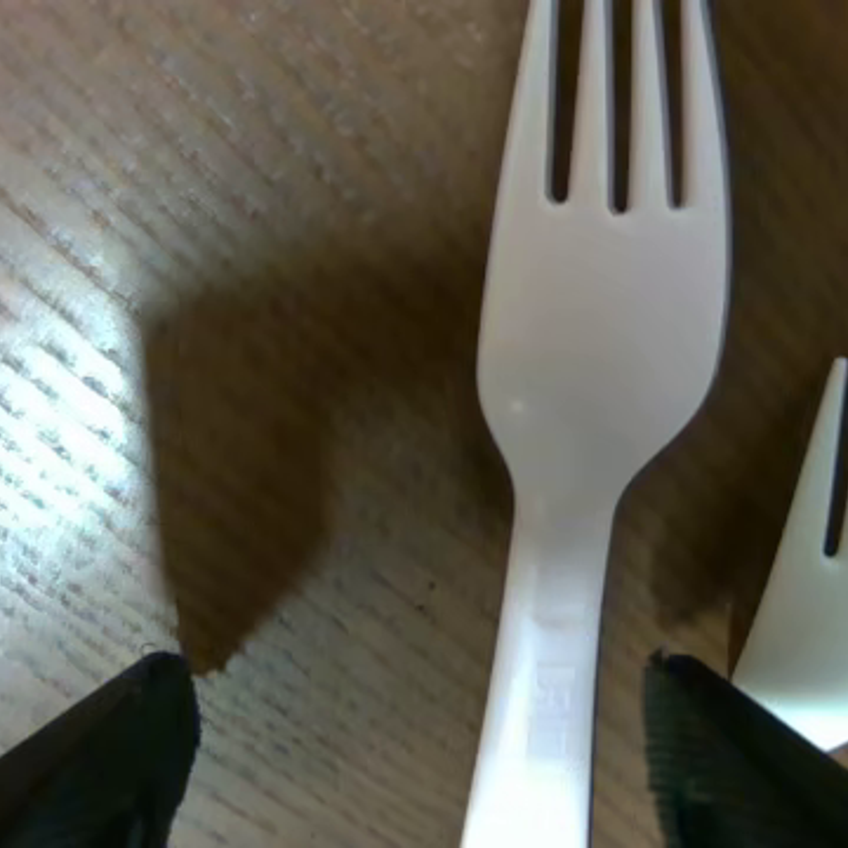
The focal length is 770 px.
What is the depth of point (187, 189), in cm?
8.1
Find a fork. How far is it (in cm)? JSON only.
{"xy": [606, 283], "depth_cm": 8.8}
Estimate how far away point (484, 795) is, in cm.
11.2
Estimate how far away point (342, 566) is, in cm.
9.8
